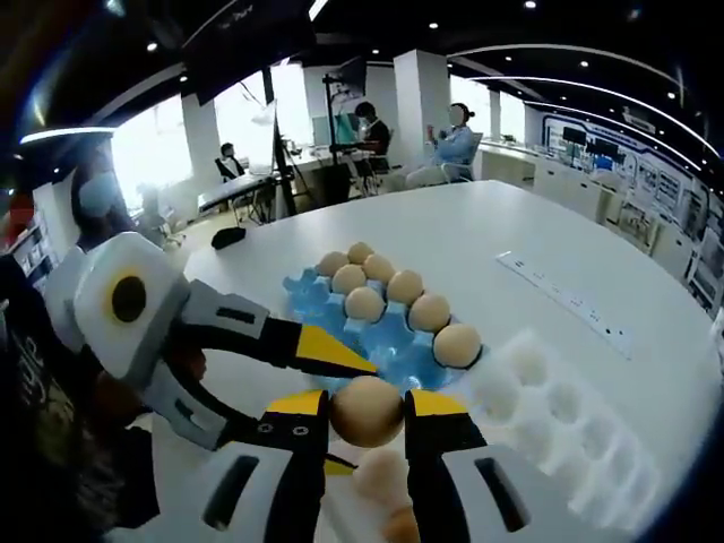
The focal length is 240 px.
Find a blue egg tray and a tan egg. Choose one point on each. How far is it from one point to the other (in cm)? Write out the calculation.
Blue egg tray: at (401, 350), depth ≈ 21.2 cm
Tan egg: at (431, 308), depth ≈ 22.5 cm
Offset across the image ≈ 4.9 cm
Depth offset = 22.5 - 21.2 = 1.3 cm
Straight-line distance = √(offset across the image² + depth offset²) = √(4.9² + 1.3²) = 5.1 cm
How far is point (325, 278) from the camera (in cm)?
30.1
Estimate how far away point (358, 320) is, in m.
0.233
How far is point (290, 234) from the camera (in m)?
0.532
